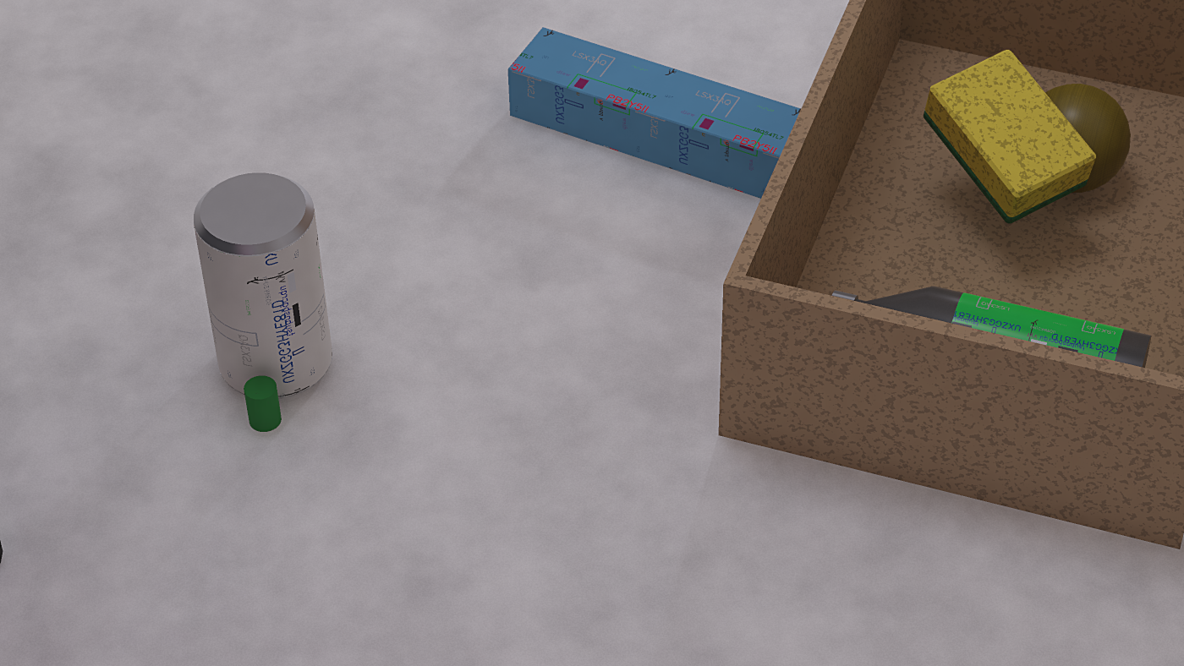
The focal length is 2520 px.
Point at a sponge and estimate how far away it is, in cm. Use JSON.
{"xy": [1009, 136], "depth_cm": 147.4}
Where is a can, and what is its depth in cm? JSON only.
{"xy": [264, 281], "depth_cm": 137.3}
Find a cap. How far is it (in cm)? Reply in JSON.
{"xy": [262, 403], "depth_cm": 141.0}
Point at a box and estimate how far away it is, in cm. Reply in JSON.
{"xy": [649, 111], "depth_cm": 155.6}
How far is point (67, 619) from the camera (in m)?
1.335
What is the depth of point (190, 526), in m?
1.379
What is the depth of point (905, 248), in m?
1.521
